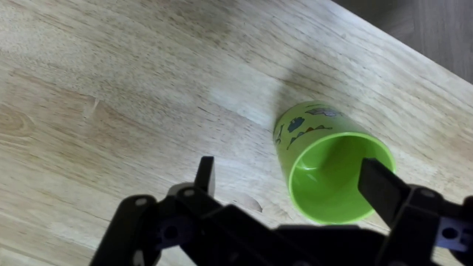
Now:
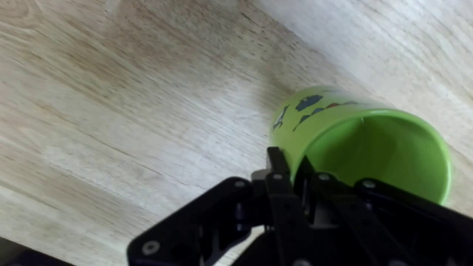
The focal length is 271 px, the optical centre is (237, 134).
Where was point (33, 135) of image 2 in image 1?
[40, 214]
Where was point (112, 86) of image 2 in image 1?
[97, 173]
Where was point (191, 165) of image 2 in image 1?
hidden
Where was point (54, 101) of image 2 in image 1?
[52, 188]
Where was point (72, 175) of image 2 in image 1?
[75, 243]
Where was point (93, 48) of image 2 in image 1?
[78, 146]
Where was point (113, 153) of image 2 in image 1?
[106, 223]
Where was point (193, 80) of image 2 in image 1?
[165, 162]
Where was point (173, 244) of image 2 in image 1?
on the gripper
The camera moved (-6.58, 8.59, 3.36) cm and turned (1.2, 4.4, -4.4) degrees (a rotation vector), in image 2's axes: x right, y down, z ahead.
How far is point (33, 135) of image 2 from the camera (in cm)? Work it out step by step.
In image 1: (40, 214)
Lens distortion: small
Without the rotation = (40, 214) rotated by (-1.2, -4.4, 4.4) degrees = (-1, 208)
Disparity in y = 208 - 135 = 73 px
Pixels from centre = 208 - 134 = 74 px
Depth = (focal length * move down - pixels from centre * move ahead) / disparity = (271 * 8.59 - 74 * 3.36) / 73 = (2327.89 - 248.64) / 73 = 2079.25 / 73 = 28.5 cm
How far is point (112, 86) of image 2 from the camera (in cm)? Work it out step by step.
In image 1: (97, 173)
Lens distortion: small
Without the rotation = (97, 173) rotated by (-1.2, -4.4, 4.4) degrees = (66, 168)
Disparity in y = 168 - 86 = 82 px
Pixels from centre = 168 - 134 = 34 px
Depth = (focal length * move down - pixels from centre * move ahead) / disparity = (271 * 8.59 - 34 * 3.36) / 82 = (2327.89 - 114.24) / 82 = 2213.65 / 82 = 27.0 cm
